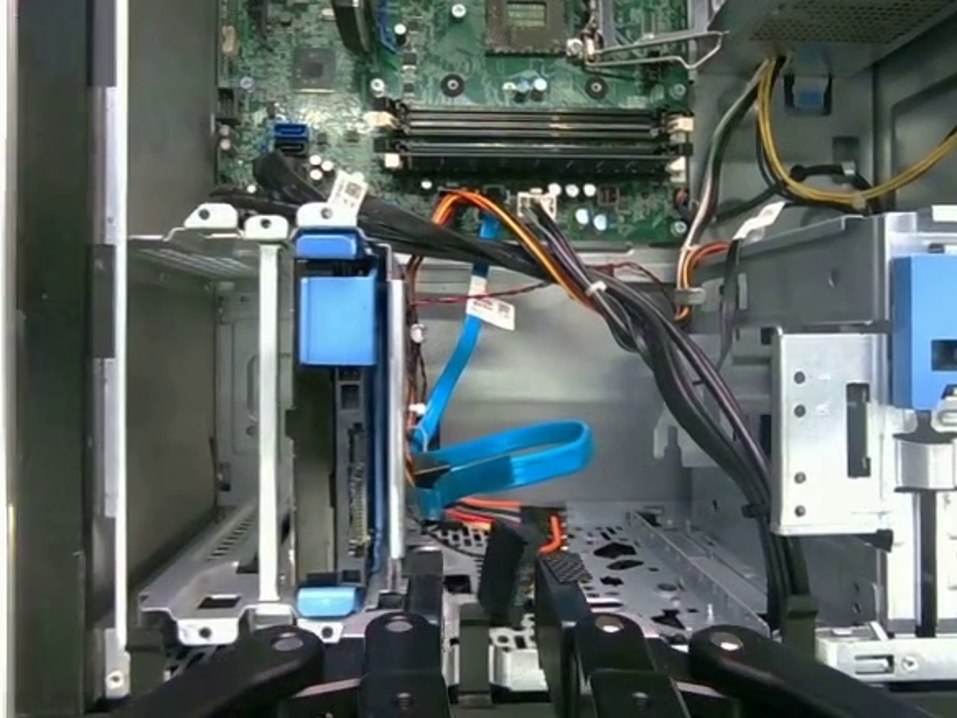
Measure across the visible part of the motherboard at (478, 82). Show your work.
Actual size ≈ 24.4 cm
Opposite edges: (220, 78), (691, 86)
Size in the image = sqrt((691 - 220)^2 + (86 - 78)^2) = 471 px
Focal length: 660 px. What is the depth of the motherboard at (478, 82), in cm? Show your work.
Distance = focal length * actual size / size in the image = 660 * 24.4 / 471 = 34.2 cm
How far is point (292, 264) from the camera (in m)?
0.205
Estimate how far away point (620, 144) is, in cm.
33.8
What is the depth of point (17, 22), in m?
0.175
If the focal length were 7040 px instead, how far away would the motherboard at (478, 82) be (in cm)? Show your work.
Distance = focal length * actual size / size in the image = 7040 * 24.4 / 471 = 364.7 cm
